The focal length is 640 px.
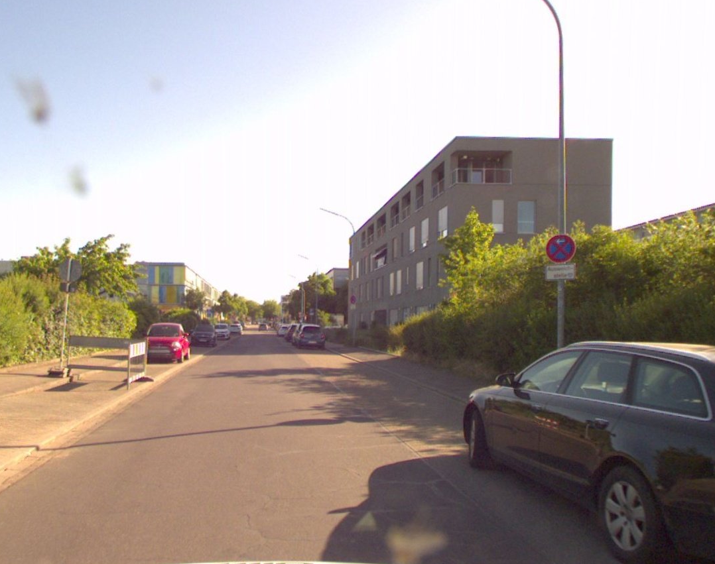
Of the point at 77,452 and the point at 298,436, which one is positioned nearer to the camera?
the point at 77,452

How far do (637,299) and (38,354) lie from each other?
15682 millimetres

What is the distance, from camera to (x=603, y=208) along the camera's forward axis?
51114 millimetres

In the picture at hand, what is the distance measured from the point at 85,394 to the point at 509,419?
30.8 ft

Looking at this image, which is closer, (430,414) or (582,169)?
(430,414)

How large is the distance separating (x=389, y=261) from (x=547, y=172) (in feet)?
86.2

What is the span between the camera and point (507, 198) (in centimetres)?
4952

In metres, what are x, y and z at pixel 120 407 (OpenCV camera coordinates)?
(-4.37, 2.27, 11.10)

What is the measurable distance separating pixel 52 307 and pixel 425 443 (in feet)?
47.4

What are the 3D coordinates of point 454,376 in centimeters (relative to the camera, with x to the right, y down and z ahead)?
(263, 274, 1928)

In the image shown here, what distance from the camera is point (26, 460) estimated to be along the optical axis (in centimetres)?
664

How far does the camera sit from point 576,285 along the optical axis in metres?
15.4

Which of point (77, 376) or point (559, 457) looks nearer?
point (559, 457)

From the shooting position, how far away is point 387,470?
679cm

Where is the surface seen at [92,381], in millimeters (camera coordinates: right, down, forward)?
(-6744, 2472, 15288)

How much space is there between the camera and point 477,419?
7.18 meters

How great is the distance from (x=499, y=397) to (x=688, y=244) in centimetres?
844

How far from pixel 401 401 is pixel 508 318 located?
4.96 m

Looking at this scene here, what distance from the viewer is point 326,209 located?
43.0m

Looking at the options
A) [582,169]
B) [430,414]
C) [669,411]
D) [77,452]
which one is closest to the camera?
[669,411]

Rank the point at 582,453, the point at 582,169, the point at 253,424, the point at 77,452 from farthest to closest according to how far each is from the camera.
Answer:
the point at 582,169 → the point at 253,424 → the point at 77,452 → the point at 582,453

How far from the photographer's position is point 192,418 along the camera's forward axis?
32.4 feet

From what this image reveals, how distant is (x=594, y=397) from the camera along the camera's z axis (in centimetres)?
535
